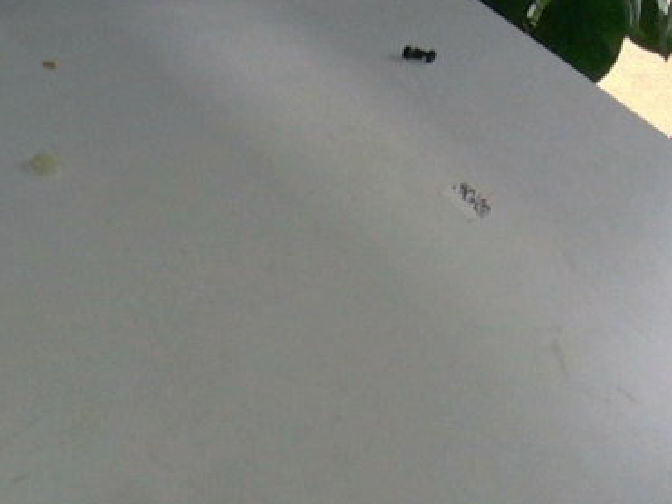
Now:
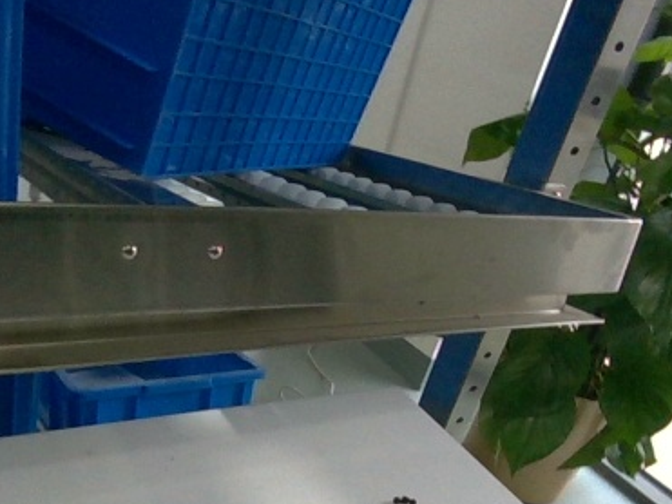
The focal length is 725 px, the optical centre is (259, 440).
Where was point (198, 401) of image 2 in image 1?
hidden
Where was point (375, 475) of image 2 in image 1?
[367, 22]
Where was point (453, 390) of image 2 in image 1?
out of view
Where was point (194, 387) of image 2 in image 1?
hidden
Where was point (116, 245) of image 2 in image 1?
out of view
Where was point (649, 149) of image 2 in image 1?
out of view
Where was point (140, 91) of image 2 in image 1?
out of view
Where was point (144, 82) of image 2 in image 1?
out of view
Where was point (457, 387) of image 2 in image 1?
out of view
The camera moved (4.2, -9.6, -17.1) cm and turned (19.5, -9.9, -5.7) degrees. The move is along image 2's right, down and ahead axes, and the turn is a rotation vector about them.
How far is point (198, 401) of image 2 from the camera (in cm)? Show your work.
Match in image 1: hidden, so can't triangulate
Estimated depth ≈ 110.1 cm
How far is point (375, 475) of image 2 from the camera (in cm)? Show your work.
Match in image 1: (367, 22)
Lens distortion: small
Corrected for the turn = (367, 22) rotated by (-19.5, 9.9, 5.7) degrees = (506, 313)
Shift in y = 313 − 475 = -162 px
Pixels from centre = 313 − 440 = -127 px
Depth = (focal length × move down − pixels from centre × move ahead) / shift = (725 × (-9.6) − (-127) × (-17.1)) / (-162) = (-6960 − 2171.7) / (-162) = -9131.7 / (-162) = 56.4 cm
